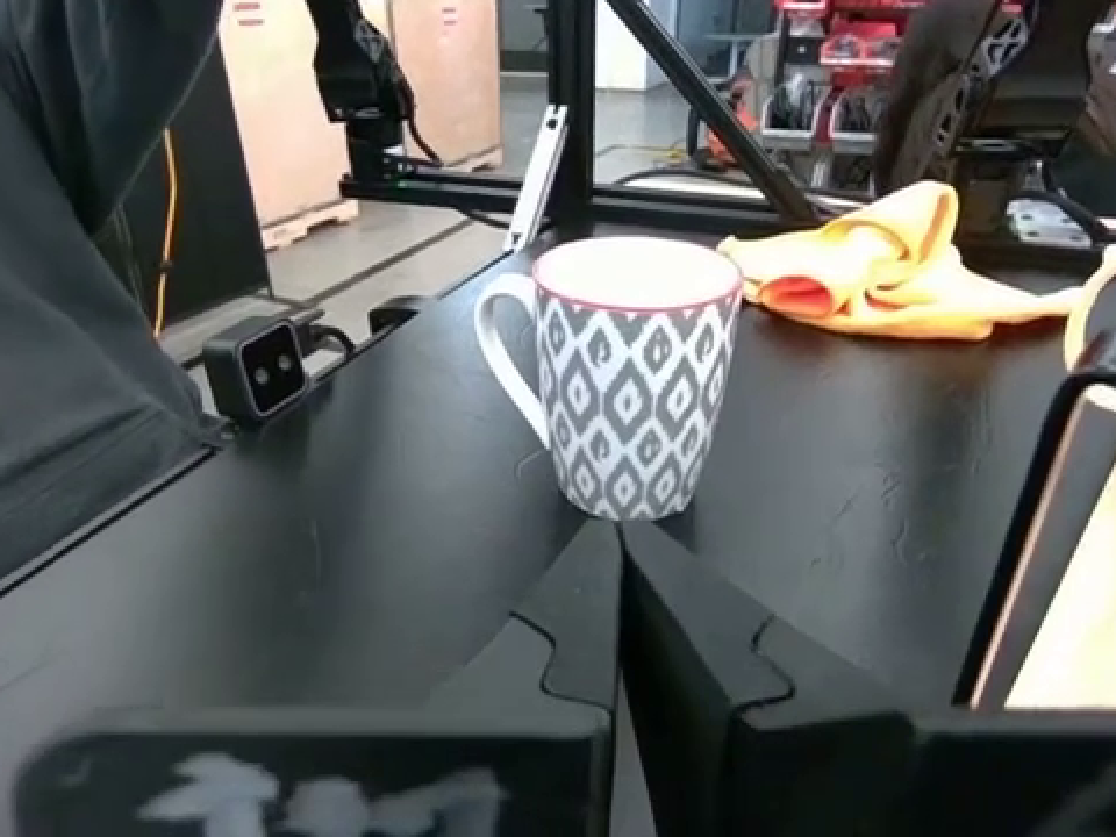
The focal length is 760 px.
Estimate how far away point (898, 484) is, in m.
0.35
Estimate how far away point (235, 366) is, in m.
0.39
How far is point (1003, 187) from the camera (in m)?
0.60
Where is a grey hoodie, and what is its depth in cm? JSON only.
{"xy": [59, 96], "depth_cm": 43.6}
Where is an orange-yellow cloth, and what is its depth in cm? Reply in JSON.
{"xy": [859, 277], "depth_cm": 51.2}
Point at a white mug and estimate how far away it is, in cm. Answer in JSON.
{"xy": [626, 301], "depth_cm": 27.8}
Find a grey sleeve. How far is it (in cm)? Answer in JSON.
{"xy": [96, 59], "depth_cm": 42.5}
